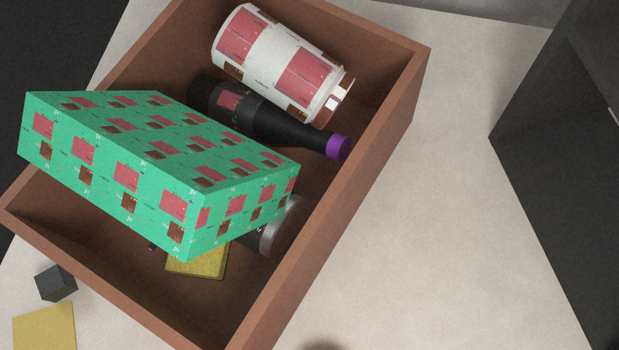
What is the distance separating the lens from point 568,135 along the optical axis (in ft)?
2.139

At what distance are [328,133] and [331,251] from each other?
0.517ft

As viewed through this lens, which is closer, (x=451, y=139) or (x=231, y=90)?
(x=231, y=90)

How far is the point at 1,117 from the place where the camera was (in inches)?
62.18

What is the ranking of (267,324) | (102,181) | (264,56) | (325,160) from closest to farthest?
(102,181) < (267,324) < (264,56) < (325,160)

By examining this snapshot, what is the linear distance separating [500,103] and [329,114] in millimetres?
301

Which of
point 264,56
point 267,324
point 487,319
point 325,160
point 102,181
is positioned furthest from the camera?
point 325,160

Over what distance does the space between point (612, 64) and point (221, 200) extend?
0.349 metres

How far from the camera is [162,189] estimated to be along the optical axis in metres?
0.376

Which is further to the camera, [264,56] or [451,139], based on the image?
[451,139]

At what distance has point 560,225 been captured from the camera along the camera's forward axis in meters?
0.609

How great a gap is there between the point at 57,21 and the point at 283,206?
1.587 metres

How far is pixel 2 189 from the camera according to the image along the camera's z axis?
4.866ft

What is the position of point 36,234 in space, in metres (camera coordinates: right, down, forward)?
(-0.274, 0.060, 0.487)

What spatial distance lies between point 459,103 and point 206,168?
43.0cm

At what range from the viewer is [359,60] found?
61.4 centimetres

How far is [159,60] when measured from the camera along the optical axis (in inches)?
23.66

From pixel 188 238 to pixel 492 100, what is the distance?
505mm

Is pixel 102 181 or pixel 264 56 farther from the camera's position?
pixel 264 56

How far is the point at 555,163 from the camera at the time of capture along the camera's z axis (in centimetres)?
63.9

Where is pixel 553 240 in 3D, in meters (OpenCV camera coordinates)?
(0.302, 0.082, 0.602)

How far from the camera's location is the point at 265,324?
475 mm

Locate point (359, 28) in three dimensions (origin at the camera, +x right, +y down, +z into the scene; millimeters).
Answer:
(57, -168, 556)
